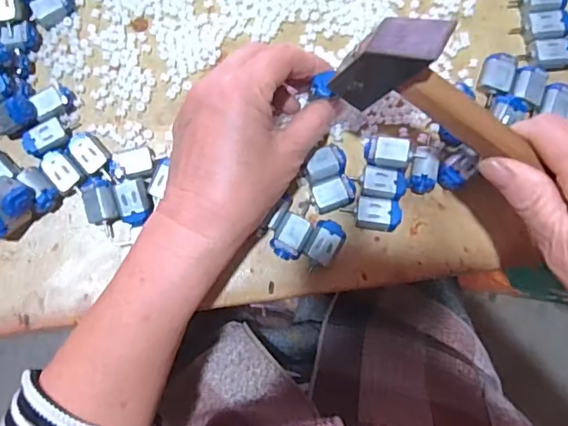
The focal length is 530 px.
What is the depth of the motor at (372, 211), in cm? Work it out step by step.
Edge pixels: (349, 206), (402, 214)
Actual size: about 3.3 cm
Apparent size = sqrt((402 - 349)^2 + (214 - 206)^2) = 54 px
Distance = focal length * actual size / apparent size = 530 * 3.3 / 54 = 32.4 cm
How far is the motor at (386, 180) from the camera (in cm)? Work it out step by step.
Edge pixels: (361, 183), (406, 183)
Actual size: about 2.9 cm
Apparent size = 406 - 361 = 45 px
Distance = focal length * actual size / apparent size = 530 * 2.9 / 45 = 34.2 cm
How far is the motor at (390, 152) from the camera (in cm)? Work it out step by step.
Edge pixels: (364, 152), (411, 152)
Actual size: about 3.0 cm
Apparent size = 411 - 364 = 47 px
Distance = focal length * actual size / apparent size = 530 * 3.0 / 47 = 33.8 cm
